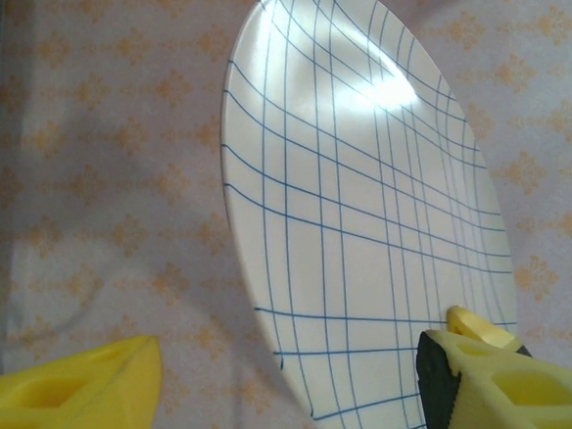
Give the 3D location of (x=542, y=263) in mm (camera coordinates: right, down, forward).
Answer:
(339, 65, 504)

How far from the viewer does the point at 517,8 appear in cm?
54.4

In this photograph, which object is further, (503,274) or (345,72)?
(503,274)

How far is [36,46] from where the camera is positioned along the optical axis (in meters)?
0.584

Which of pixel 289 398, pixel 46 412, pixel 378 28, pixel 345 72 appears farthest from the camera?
pixel 289 398

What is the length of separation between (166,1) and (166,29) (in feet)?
0.153

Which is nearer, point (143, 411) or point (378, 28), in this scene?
point (143, 411)

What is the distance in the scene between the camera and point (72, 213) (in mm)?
555

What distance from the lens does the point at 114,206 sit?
0.553 meters

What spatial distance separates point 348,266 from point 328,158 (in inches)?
1.84

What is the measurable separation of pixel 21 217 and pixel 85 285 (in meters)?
0.141

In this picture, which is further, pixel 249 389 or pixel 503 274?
pixel 249 389

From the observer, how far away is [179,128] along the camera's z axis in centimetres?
55.9

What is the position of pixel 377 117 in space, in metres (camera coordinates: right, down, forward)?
(0.050, -0.053, 0.207)

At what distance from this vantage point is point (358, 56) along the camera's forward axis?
208 millimetres

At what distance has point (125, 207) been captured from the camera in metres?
0.552

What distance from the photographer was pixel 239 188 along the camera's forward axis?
12.0 centimetres

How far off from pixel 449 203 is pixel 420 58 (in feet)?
0.327

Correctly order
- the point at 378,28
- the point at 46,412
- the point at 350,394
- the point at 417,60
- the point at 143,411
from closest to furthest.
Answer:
the point at 46,412
the point at 143,411
the point at 350,394
the point at 378,28
the point at 417,60

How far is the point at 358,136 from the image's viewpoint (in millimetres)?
188

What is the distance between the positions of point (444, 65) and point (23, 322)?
2.292 feet

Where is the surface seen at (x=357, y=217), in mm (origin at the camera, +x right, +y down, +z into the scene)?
(32, 1, 170)

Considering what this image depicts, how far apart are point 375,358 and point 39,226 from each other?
56.2cm
